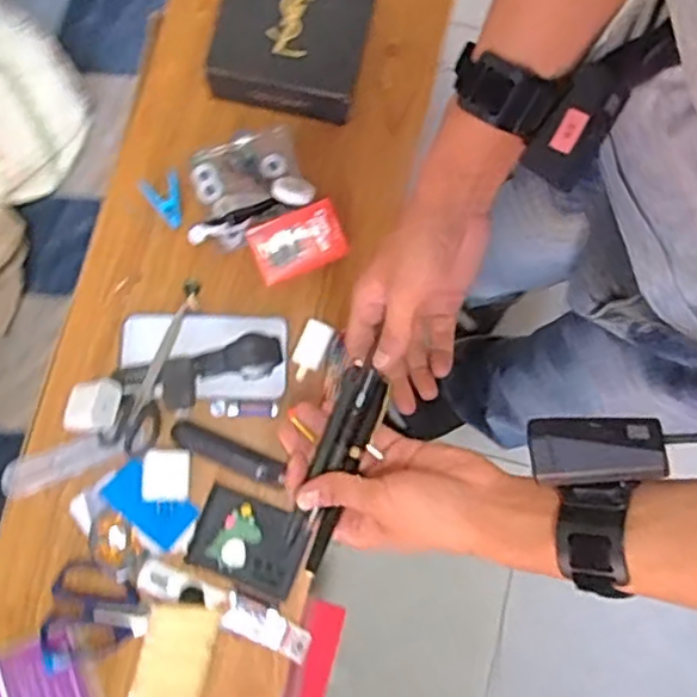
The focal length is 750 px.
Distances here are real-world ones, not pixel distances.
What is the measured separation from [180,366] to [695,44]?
0.54 meters

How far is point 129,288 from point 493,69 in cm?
45.5

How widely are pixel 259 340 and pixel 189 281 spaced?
9.6 centimetres

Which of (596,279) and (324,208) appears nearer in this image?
(596,279)

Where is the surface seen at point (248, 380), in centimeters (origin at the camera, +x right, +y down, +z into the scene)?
(-9.8, 3.0, 73.4)

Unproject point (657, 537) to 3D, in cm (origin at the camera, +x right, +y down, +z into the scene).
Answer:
(16.0, 9.7, 40.3)

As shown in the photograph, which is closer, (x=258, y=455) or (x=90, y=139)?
(x=258, y=455)

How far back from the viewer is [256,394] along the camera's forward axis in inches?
28.93

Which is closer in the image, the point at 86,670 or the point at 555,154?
the point at 555,154

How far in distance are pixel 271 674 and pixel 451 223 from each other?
18.55 inches

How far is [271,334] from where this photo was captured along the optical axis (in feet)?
2.44

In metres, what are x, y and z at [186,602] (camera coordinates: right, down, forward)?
(-0.151, 0.235, 0.713)

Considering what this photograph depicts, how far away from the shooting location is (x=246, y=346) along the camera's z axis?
738 millimetres

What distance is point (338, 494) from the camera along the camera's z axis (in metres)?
0.47

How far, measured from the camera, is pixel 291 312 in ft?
2.41

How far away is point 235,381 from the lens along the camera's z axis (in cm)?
73.3

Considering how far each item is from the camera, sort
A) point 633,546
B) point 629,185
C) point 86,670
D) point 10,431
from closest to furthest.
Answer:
point 633,546 < point 629,185 < point 86,670 < point 10,431

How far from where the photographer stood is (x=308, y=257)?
2.416ft

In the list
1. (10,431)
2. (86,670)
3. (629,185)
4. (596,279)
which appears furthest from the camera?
(10,431)

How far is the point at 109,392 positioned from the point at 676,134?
52.6 cm

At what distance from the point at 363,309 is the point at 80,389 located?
13.41 inches

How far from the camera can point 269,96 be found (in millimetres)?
732

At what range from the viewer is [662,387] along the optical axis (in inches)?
22.97
